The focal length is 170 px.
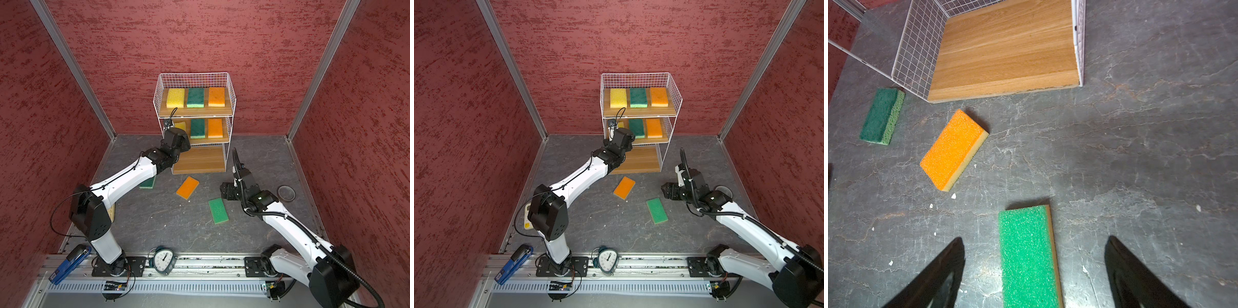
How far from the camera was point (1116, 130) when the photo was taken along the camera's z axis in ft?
0.752

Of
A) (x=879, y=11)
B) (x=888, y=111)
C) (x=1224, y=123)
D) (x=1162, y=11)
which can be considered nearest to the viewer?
(x=1224, y=123)

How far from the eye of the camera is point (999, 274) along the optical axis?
23.8cm

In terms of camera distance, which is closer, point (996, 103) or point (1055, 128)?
point (1055, 128)

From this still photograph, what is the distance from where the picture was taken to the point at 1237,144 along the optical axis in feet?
0.614

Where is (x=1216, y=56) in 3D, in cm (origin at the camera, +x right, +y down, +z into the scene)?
(22.5, -11.2, 20.9)

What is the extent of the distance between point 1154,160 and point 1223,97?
101mm

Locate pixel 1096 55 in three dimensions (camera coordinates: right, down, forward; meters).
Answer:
(0.097, -0.141, 0.259)

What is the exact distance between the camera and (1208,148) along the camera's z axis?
195 mm

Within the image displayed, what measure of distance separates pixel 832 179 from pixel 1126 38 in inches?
26.17

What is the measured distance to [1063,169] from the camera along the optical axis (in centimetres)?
24.0

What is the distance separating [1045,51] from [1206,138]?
236 millimetres

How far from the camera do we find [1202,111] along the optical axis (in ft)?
0.666

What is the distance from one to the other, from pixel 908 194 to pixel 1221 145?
18.34 inches

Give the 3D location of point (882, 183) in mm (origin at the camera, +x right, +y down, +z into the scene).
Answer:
(-306, 56, 350)

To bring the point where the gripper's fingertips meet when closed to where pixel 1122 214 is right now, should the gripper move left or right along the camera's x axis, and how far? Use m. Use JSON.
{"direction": "right", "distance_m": 0.108}

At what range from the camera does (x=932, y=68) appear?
35.4 cm

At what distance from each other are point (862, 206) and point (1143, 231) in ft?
1.643

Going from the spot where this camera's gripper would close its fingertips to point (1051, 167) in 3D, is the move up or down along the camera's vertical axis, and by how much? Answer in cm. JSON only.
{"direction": "up", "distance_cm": 3.0}

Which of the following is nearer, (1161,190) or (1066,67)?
(1161,190)

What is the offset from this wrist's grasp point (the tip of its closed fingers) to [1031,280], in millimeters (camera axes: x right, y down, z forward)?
(-1, 91, 111)

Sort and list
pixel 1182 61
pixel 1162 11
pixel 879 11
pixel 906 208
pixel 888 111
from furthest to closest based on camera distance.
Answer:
pixel 879 11
pixel 888 111
pixel 906 208
pixel 1162 11
pixel 1182 61

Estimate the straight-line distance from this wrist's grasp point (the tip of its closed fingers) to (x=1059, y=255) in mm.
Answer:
148

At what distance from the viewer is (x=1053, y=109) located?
0.264m

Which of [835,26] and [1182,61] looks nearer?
[1182,61]

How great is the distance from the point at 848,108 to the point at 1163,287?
2.246 ft

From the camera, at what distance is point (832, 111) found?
474mm
